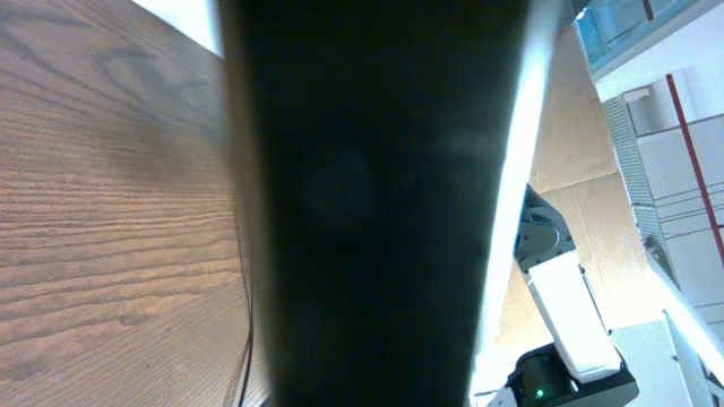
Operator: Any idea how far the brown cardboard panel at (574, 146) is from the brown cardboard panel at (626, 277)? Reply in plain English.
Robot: About 38.2cm apart.
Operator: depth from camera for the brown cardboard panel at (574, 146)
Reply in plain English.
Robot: It's 98.3cm away.
